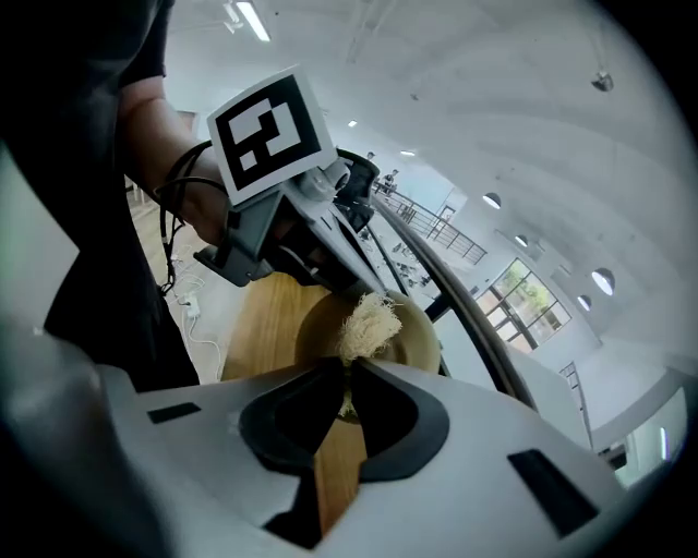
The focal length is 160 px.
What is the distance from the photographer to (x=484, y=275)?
588.3 centimetres

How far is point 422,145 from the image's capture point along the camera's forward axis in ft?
11.244

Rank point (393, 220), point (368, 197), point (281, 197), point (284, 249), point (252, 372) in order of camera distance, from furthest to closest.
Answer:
point (393, 220) > point (368, 197) > point (252, 372) > point (284, 249) > point (281, 197)

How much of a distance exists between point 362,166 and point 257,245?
26.86 inches

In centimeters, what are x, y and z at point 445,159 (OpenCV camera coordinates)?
(275.5, -328.3, 357.9)

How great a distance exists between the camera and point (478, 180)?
12.245 feet

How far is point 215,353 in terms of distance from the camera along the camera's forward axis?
0.884 metres

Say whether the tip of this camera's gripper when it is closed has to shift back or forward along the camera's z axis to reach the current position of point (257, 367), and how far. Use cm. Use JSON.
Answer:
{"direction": "forward", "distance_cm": 28.1}

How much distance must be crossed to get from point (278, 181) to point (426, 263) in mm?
737

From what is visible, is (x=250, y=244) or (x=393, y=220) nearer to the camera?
(x=250, y=244)

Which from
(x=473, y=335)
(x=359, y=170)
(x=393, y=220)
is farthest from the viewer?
(x=393, y=220)

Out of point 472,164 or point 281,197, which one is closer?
point 281,197

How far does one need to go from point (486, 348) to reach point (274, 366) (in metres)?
0.633

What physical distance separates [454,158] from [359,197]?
16.216 ft

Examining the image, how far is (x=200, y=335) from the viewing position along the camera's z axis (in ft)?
3.082

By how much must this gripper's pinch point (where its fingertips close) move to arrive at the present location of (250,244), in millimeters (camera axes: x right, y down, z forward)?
(-69, -79, 12)

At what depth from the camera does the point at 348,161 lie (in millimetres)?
581

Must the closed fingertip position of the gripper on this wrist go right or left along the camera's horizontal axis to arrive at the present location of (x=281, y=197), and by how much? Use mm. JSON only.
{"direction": "left", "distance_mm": 38}

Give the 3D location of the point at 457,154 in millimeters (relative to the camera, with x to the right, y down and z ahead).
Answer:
(3017, -3355, 3326)

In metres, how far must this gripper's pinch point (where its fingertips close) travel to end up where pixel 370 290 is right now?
0.066

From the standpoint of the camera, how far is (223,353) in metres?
0.904

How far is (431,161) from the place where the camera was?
3.766 m

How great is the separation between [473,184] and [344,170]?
608.7 cm

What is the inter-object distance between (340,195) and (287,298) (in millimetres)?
486

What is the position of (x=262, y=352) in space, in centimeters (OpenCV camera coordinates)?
(-24.3, 21.8, 41.9)

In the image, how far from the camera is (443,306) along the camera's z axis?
60.3 cm

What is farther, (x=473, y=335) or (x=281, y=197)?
(x=473, y=335)
